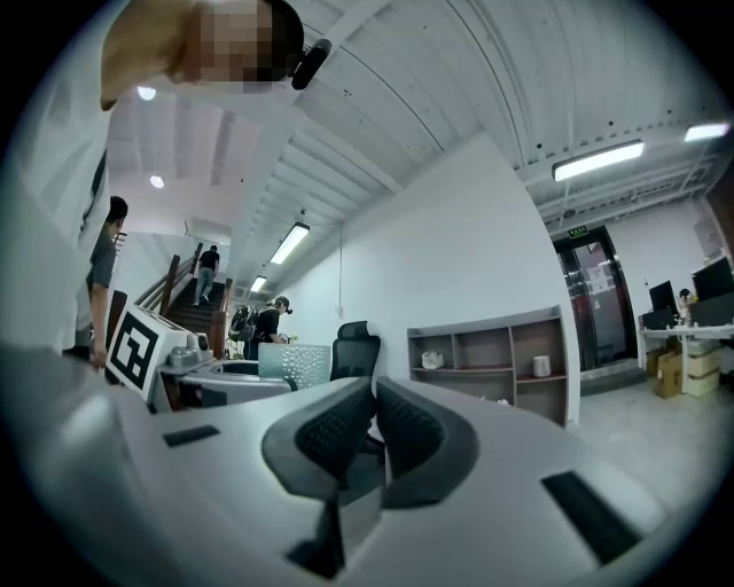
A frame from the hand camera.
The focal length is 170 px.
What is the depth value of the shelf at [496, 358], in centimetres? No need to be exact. Around 82 cm.
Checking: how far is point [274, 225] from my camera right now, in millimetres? About 2325 mm.
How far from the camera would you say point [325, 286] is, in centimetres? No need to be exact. Depth: 235 cm.
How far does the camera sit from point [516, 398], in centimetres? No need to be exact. It's roughly 63 cm from the lens.
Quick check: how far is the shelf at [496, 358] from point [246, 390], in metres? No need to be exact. Around 1.12 m, point to point.
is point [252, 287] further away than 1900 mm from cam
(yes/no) yes
